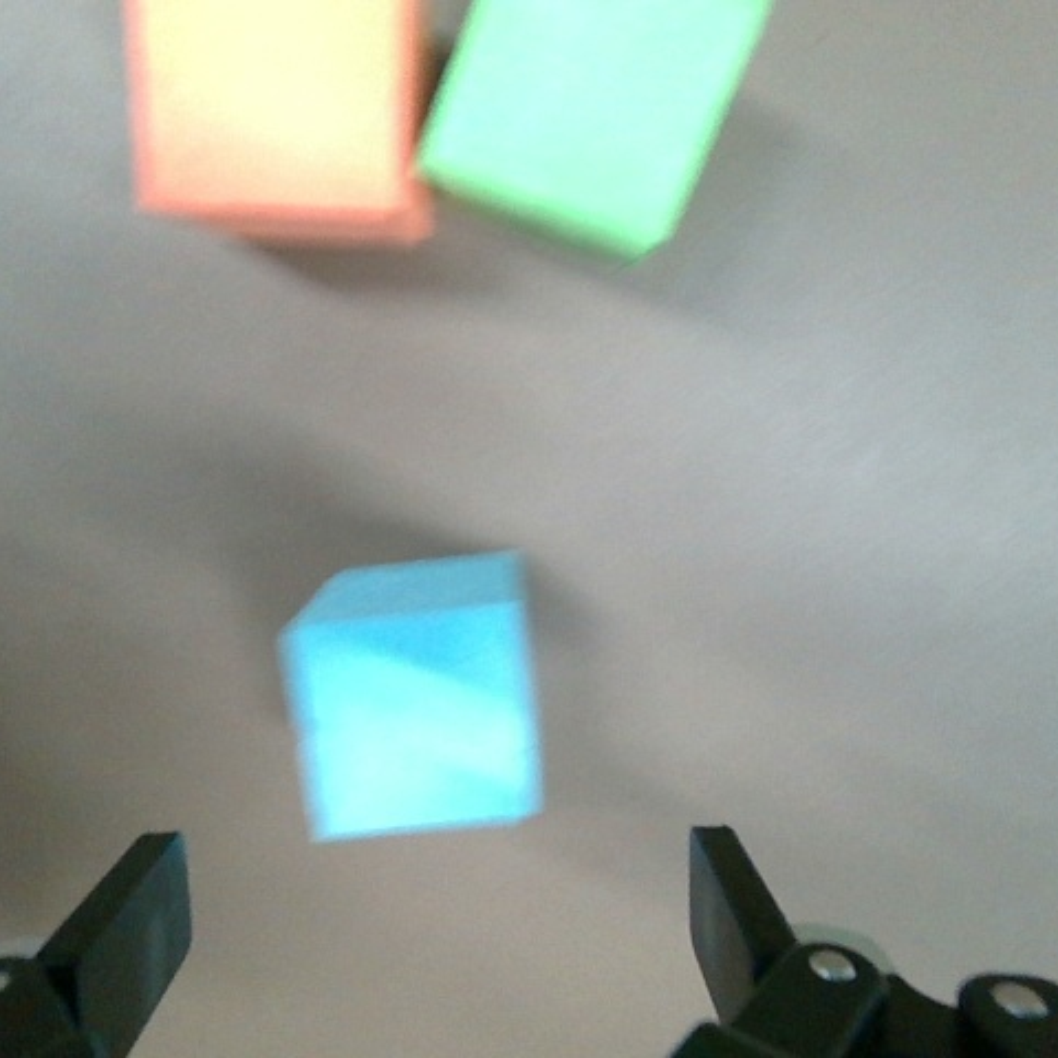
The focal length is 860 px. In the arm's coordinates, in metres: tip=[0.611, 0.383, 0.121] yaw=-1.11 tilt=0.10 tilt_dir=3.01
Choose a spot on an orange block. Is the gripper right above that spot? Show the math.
Orange block: at (274, 109)
Spot straight below the gripper: (460, 746)
Gap right in the picture ≈ -0.042 m
Gap up in the picture ≈ 0.148 m
Picture right, in the arm's axes = (cos(yaw), sin(yaw)) = (cos(-1.11), sin(-1.11)) = (0.445, -0.896)
Picture up, in the arm's axes = (-sin(yaw), cos(yaw)) = (0.896, 0.445)
Move = gap right * picture right + gap up * picture up = -0.042 * (0.445, -0.896) + 0.148 * (0.896, 0.445) = (0.114, 0.103) m
Goal = tip + move = (0.611, 0.383) + (0.114, 0.103) = (0.725, 0.486) m
Length of the move = sqrt(0.114^2 + 0.103^2) = 0.154 m
Lined up (within 0.02 m)? 0.154 >= 0.02, so no
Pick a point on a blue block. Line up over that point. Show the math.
Blue block: at (406, 660)
Spot straight below the gripper: (460, 746)
Gap right in the picture ≈ -0.013 m
Gap up in the picture ≈ 0.021 m
Picture right, in the arm's axes = (cos(yaw), sin(yaw)) = (cos(-1.11), sin(-1.11)) = (0.445, -0.896)
Picture up, in the arm's axes = (-sin(yaw), cos(yaw)) = (0.896, 0.445)
Move = gap right * picture right + gap up * picture up = -0.013 * (0.445, -0.896) + 0.021 * (0.896, 0.445) = (0.013, 0.021) m
Goal = tip + move = (0.611, 0.383) + (0.013, 0.021) = (0.624, 0.404) m
Length of the move = sqrt(0.013^2 + 0.021^2) = 0.025 m
Lined up already (within 0.02 m)? 0.025 >= 0.02, so no
